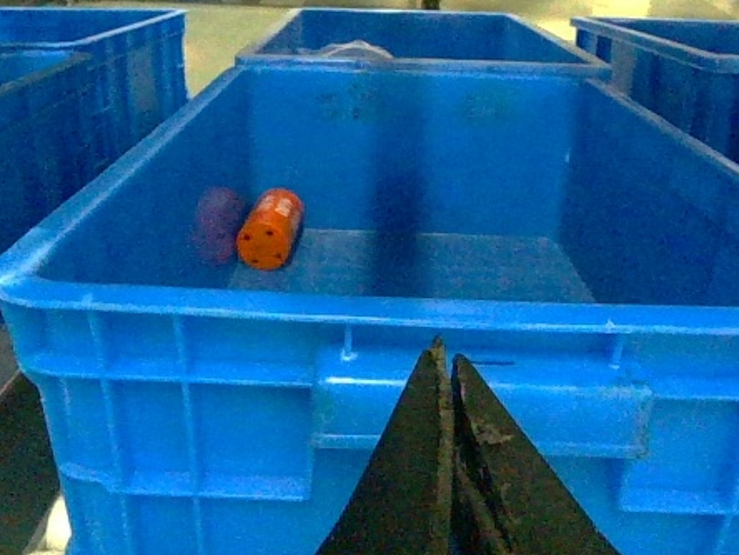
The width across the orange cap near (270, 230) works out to 4 centimetres.
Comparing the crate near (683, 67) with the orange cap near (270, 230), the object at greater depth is the crate.
